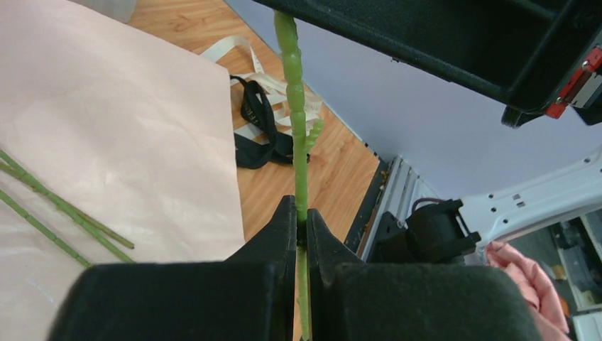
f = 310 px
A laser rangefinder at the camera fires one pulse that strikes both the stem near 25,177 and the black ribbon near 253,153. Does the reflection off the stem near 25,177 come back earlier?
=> yes
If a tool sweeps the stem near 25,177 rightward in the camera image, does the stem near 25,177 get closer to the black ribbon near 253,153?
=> yes
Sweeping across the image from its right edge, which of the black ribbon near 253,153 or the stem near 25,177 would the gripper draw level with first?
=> the black ribbon
